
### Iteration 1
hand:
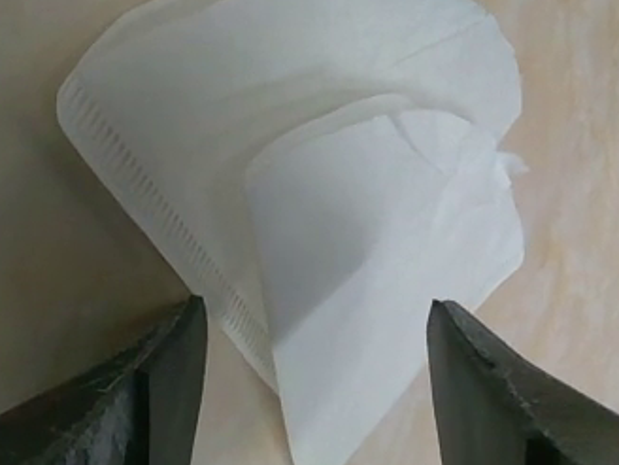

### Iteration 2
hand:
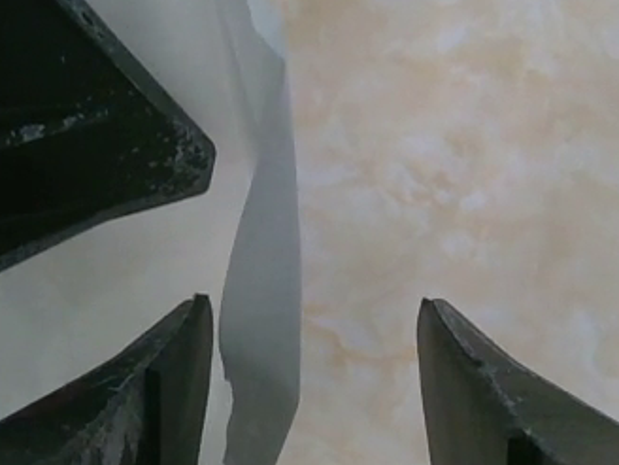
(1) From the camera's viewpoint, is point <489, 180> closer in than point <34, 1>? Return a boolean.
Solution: False
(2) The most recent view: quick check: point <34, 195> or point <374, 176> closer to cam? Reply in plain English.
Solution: Going with point <34, 195>.
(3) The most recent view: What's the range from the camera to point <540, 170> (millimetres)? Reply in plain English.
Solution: Roughly 333 mm.
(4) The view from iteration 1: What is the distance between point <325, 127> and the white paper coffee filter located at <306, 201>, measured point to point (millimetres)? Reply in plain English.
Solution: The distance is about 17 mm.
